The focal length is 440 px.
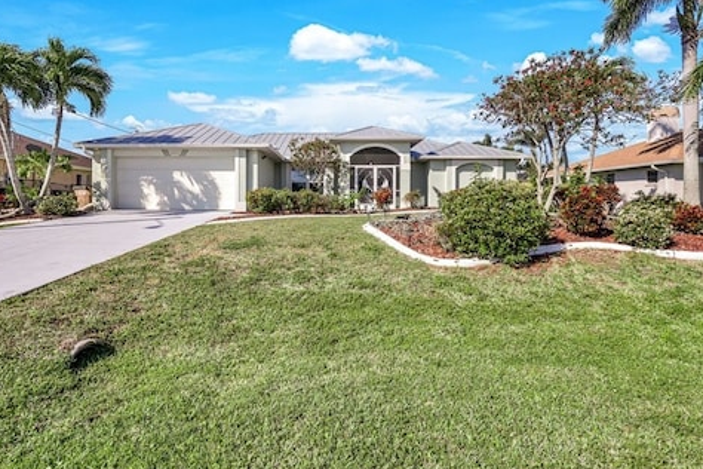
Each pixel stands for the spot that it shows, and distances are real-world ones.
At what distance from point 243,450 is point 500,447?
1.71m

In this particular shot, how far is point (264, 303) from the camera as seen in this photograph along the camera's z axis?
229 inches

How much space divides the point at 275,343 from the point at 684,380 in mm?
3825

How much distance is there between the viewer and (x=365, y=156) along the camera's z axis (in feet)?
71.4

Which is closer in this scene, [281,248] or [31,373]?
[31,373]

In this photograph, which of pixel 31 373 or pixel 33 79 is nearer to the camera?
pixel 31 373

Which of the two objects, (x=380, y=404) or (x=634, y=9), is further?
(x=634, y=9)

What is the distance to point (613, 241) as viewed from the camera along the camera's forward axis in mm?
8920

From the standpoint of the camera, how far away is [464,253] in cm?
784

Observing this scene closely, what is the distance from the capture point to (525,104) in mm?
10707

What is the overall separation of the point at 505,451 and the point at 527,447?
18 centimetres

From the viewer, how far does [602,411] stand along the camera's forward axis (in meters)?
3.63

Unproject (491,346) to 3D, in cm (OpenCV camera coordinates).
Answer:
(146, 117, 483)

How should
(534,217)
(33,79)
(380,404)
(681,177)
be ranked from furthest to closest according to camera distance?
(681,177) > (33,79) > (534,217) > (380,404)

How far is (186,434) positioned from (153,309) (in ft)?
8.74

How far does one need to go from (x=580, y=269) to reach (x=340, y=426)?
5761mm

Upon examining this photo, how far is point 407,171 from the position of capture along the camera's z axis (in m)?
21.8

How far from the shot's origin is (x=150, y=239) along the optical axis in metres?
9.60

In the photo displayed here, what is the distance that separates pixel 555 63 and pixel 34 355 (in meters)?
11.1

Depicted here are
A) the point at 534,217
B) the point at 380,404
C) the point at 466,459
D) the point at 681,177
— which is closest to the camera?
the point at 466,459

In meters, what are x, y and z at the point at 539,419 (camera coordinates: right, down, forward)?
(1.39, 1.37, 3.49)

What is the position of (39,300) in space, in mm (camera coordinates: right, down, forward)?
(-3853, 810, 5245)

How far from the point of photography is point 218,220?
13.6 m
